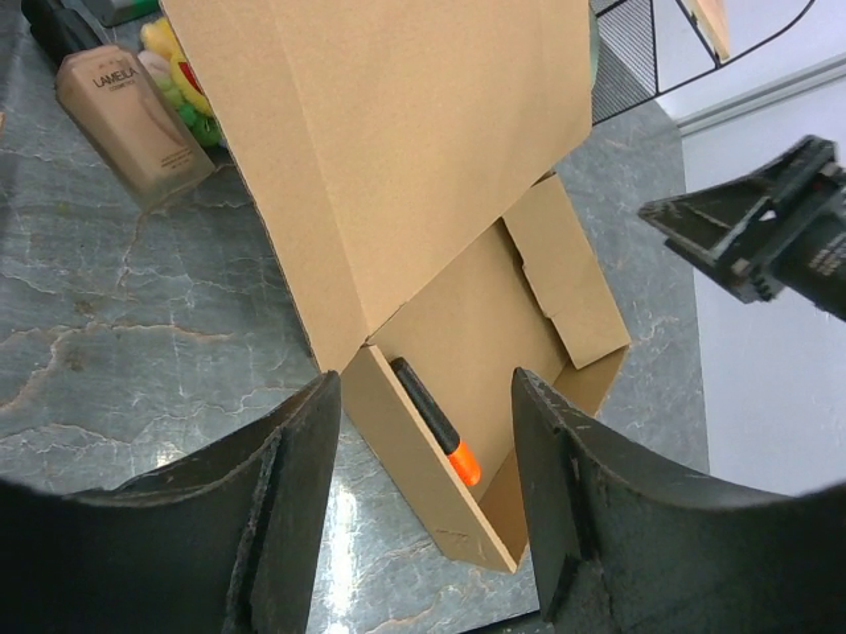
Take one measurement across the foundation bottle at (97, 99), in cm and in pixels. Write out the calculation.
True size ≈ 4.1 cm
Opposite edges: (72, 118), (143, 68)
Apparent size = √((143 − 72)² + (118 − 68)²) = 87 px
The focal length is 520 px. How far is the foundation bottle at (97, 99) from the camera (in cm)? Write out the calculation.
Distance from the camera = focal length × true size ÷ apparent size = 520 × 4.1 ÷ 87 = 24.5 cm
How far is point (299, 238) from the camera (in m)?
0.209
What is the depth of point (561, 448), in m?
0.093
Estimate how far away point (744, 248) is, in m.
0.357
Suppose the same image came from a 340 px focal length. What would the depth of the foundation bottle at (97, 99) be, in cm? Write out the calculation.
Distance from the camera = focal length × true size ÷ apparent size = 340 × 4.1 ÷ 87 = 16.0 cm
